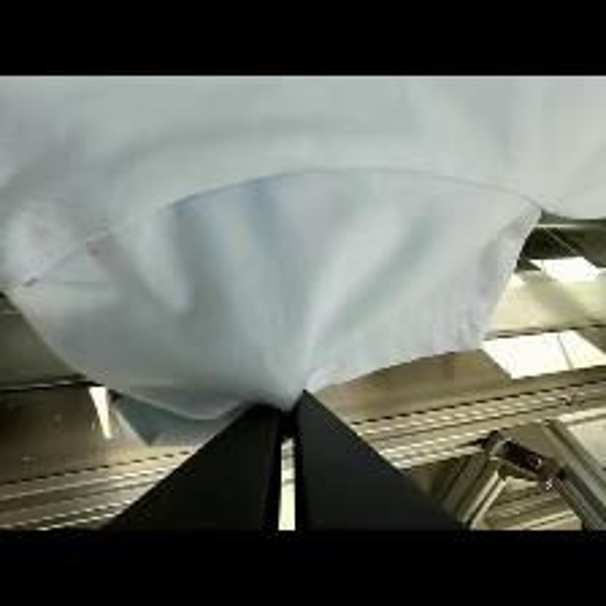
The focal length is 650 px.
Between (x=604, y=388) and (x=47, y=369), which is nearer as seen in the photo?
(x=47, y=369)

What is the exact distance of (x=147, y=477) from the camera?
28.8 cm

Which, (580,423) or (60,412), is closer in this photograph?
(60,412)

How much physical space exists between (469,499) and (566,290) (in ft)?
0.52

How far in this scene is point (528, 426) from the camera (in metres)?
0.36

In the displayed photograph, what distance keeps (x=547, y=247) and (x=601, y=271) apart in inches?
1.97

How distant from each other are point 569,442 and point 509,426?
3.3 centimetres

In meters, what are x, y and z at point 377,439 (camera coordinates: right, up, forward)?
(0.049, -0.066, 0.338)

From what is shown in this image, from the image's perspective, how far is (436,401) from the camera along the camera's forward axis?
340 millimetres

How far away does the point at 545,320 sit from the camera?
1.083 feet

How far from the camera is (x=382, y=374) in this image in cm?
30.7

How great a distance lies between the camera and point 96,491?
10.99 inches

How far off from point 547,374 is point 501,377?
1.46 inches

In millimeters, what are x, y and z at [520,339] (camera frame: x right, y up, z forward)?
(122, -13, 333)

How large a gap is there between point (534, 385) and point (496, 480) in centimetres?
6.5

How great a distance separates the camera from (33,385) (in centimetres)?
22.9

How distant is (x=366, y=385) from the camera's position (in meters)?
0.31

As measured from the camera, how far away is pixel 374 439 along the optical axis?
337 mm

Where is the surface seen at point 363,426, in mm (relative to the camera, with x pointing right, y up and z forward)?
(41, -57, 329)

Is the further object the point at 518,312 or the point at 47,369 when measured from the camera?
the point at 518,312

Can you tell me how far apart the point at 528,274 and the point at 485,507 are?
183mm
